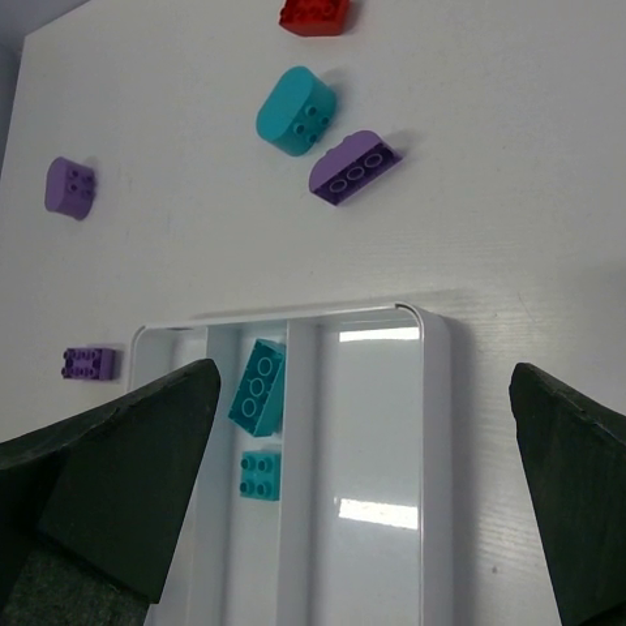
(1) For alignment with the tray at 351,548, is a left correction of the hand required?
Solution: Yes.
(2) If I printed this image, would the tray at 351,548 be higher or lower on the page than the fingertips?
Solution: Lower.
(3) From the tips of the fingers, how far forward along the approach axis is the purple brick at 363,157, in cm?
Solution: 22.8 cm.
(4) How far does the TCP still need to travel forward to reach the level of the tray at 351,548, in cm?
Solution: 1.4 cm.
